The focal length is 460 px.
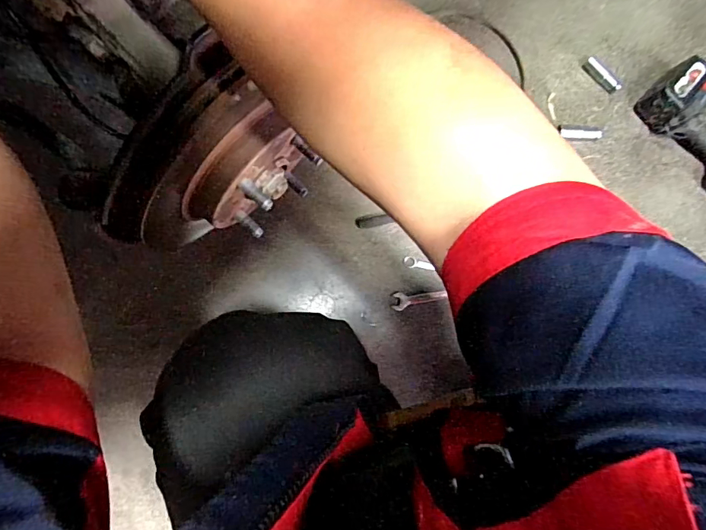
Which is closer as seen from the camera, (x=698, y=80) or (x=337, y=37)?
(x=337, y=37)

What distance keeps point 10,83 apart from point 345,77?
0.373 metres

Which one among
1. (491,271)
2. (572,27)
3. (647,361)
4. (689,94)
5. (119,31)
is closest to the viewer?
(647,361)

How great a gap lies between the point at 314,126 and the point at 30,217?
16.6cm

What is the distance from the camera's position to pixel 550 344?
0.175m

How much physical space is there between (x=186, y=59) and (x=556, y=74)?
758mm

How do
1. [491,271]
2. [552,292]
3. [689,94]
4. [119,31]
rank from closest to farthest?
[552,292] → [491,271] → [119,31] → [689,94]

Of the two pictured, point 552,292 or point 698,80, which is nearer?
point 552,292

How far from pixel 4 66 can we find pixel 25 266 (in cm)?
26.8

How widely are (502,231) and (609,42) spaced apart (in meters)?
0.885

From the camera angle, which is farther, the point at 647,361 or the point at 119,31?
the point at 119,31

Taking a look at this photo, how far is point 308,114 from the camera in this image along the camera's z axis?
0.233 meters

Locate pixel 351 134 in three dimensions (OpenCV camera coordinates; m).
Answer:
(-0.001, -0.064, 0.226)

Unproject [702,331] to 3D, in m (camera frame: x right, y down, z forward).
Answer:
(0.125, 0.024, 0.162)

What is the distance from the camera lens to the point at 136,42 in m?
0.340

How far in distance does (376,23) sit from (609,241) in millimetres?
137

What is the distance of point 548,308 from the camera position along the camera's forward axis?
17.9cm

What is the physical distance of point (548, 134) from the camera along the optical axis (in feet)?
0.712

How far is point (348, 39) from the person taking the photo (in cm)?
20.7

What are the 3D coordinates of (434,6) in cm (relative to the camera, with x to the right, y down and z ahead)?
(15.3, -48.7, 86.4)

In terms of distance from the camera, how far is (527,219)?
0.654 feet

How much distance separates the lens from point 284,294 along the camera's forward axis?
31.47 inches

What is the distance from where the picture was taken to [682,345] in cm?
15.9
